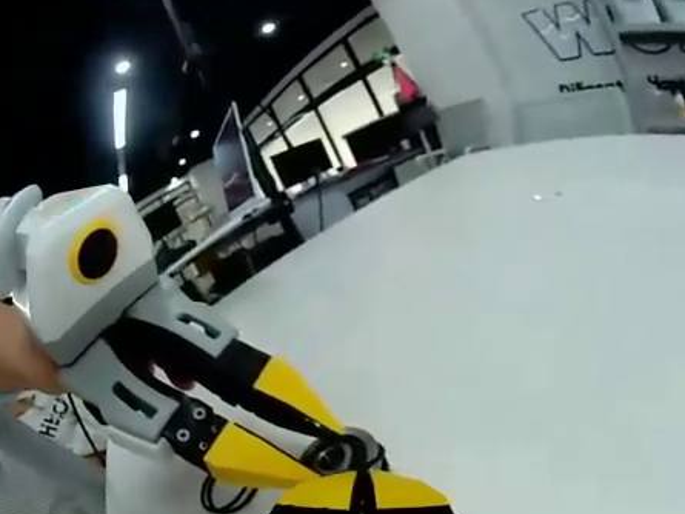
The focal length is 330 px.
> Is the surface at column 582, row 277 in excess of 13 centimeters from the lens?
Yes.
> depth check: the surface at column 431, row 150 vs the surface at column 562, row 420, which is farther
It's the surface at column 431, row 150.
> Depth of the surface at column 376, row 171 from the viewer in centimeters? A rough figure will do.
Looks like 217 centimeters.
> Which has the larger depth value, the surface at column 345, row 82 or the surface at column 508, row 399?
Farther: the surface at column 345, row 82
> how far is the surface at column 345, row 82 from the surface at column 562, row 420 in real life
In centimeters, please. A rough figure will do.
Looks like 397 centimeters.
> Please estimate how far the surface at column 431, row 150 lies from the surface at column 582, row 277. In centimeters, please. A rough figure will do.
Estimated: 243 centimeters.
